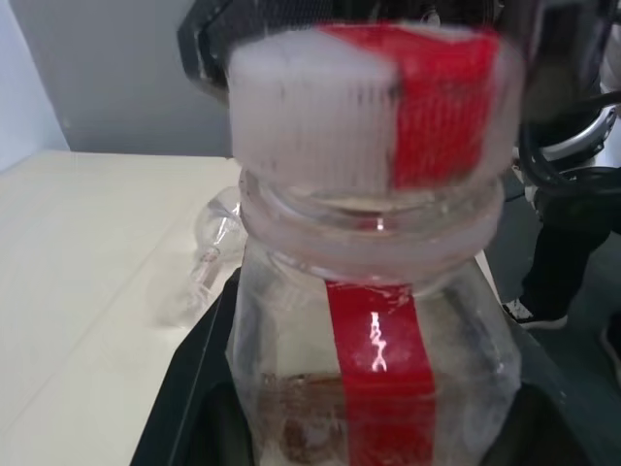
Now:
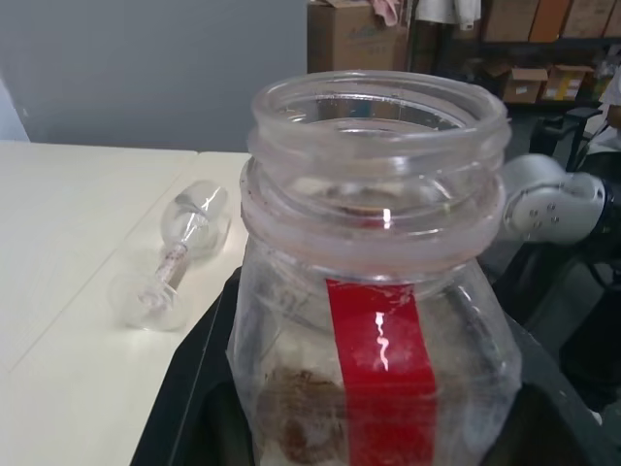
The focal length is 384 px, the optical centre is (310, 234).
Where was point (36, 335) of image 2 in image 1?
[75, 333]
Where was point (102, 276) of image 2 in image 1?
[138, 277]
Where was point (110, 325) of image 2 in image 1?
[146, 325]
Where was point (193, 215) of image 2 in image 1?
[225, 219]
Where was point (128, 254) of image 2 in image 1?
[164, 256]
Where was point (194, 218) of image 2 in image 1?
[226, 223]
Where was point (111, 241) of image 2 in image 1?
[147, 243]
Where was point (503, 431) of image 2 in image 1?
on the gripper
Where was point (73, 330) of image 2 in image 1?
[110, 329]
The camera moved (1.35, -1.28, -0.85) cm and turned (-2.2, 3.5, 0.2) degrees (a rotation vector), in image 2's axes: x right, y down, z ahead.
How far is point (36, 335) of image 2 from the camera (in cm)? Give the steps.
Same point in image 1: (75, 333)
Lens distortion: small
Without the rotation = (75, 333) rotated by (2.2, -3.5, -0.2) degrees = (44, 322)
Shift in y = 322 - 335 = -13 px
Pixels from centre = 322 - 234 = 88 px
Depth = (focal length × move down - pixels from centre × move ahead) / shift = (384 × (-1.28) - 88 × (-0.85)) / (-13) = (-491.52 - (-74.8)) / (-13) = -416.72 / (-13) = 32.1 cm
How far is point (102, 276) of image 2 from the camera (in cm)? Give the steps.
Same point in image 1: (138, 277)
Lens distortion: small
Without the rotation = (138, 277) rotated by (2.2, -3.5, -0.2) degrees = (110, 264)
Shift in y = 264 - 276 = -12 px
Pixels from centre = 264 - 234 = 30 px
Depth = (focal length × move down - pixels from centre × move ahead) / shift = (384 × (-1.28) - 30 × (-0.85)) / (-12) = (-491.52 - (-25.5)) / (-12) = -466.02 / (-12) = 38.8 cm
